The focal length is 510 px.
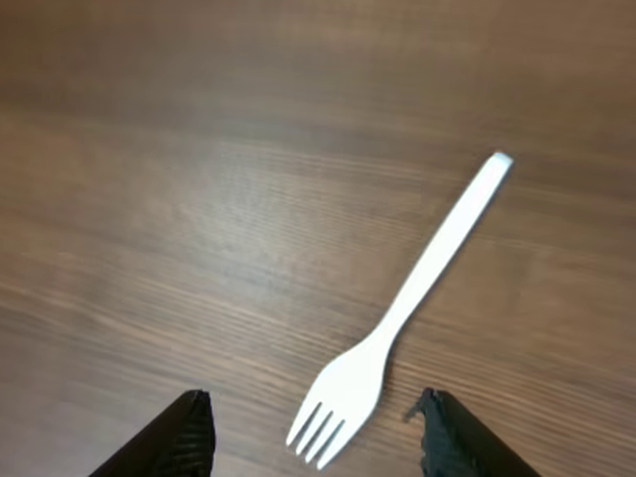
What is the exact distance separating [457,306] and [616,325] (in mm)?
70

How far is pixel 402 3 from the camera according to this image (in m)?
0.264

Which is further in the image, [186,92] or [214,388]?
[186,92]

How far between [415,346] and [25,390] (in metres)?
0.209

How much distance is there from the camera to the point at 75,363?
269 mm

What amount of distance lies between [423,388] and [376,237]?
0.075 meters

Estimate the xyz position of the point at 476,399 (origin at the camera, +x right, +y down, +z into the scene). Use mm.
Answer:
(72, 74, 230)

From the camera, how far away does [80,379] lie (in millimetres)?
268

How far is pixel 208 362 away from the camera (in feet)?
0.840

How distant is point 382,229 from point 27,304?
199 mm

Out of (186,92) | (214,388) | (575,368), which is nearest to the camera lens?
(575,368)

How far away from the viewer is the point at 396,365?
0.239 metres

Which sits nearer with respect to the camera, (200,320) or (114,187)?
(200,320)

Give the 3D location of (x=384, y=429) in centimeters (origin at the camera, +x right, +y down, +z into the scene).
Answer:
(3.1, 8.9, 23.6)

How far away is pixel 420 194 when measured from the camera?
248 millimetres

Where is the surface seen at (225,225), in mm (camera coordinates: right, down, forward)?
(-48, -7, 265)

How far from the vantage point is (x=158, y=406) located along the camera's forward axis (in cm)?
25.8

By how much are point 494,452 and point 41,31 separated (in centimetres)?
34.1

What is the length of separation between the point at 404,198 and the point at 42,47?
235mm

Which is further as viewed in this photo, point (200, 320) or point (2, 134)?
point (2, 134)

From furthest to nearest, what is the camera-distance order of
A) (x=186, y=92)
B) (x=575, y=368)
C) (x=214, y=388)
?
(x=186, y=92), (x=214, y=388), (x=575, y=368)

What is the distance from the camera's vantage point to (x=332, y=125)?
0.262 meters

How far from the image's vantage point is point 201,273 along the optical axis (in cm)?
26.3
